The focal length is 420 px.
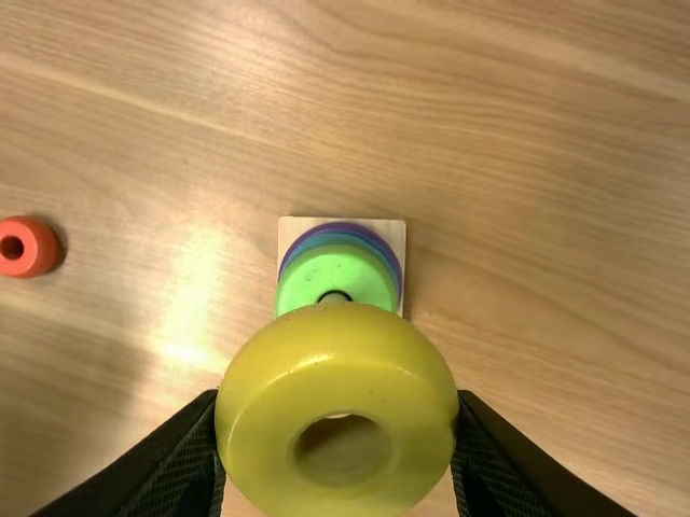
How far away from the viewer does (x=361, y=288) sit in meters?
0.203

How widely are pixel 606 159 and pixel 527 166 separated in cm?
5.4

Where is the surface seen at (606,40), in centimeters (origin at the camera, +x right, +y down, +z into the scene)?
(17.8, -14.7, 27.5)

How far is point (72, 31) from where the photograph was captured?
0.284 m

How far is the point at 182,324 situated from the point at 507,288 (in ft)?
0.762

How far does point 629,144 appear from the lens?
0.281 metres

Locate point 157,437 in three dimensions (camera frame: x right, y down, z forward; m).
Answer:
(-0.030, 0.030, 0.069)

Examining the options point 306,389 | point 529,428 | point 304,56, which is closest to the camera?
point 306,389

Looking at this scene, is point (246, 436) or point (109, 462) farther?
point (109, 462)

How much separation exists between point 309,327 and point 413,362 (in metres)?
0.020

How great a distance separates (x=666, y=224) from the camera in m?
0.285

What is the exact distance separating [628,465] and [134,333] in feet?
1.224

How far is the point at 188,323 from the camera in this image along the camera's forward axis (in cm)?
30.1

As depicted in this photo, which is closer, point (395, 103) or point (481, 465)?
point (481, 465)

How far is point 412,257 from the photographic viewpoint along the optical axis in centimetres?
29.2

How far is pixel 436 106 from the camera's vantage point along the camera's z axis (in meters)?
0.282

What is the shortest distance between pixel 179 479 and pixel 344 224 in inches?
7.72

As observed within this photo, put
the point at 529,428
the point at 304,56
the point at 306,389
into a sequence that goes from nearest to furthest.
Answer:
the point at 306,389 → the point at 304,56 → the point at 529,428

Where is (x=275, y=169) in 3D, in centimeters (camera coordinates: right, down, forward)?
(-4.3, -6.3, 28.9)

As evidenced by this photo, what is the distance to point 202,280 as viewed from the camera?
0.298 m

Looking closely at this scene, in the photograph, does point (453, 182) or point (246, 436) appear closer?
point (246, 436)

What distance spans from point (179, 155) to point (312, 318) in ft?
0.817

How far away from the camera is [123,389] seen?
1.008ft
